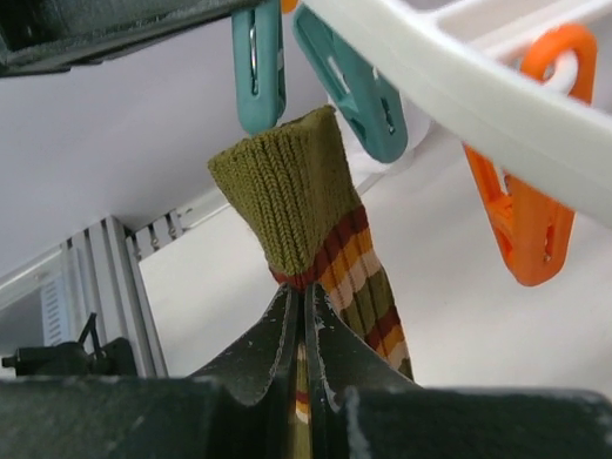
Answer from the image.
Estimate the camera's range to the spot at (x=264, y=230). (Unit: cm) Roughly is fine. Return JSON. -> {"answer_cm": 14}
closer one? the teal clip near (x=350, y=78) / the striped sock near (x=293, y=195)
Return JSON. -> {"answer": "striped sock"}
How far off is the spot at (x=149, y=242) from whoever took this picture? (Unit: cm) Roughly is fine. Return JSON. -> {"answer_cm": 66}
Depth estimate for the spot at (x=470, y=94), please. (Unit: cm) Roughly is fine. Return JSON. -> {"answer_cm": 8}
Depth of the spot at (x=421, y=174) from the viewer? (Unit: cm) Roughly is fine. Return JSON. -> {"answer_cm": 55}
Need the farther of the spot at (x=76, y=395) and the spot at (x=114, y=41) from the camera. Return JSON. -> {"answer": "spot at (x=114, y=41)"}
